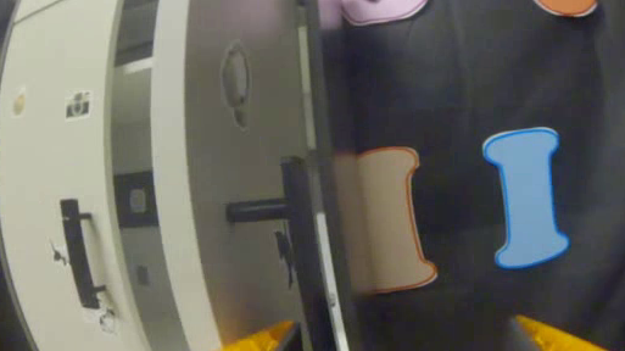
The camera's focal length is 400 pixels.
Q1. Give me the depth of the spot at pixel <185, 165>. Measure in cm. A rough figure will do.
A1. 14 centimeters

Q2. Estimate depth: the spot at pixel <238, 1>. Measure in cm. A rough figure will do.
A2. 21 centimeters

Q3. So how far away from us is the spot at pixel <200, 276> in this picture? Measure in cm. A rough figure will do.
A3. 13 centimeters

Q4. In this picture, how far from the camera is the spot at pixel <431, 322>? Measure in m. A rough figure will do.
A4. 0.73 meters

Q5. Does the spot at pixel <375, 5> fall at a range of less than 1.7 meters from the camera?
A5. yes

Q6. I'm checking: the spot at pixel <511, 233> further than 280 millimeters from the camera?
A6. yes

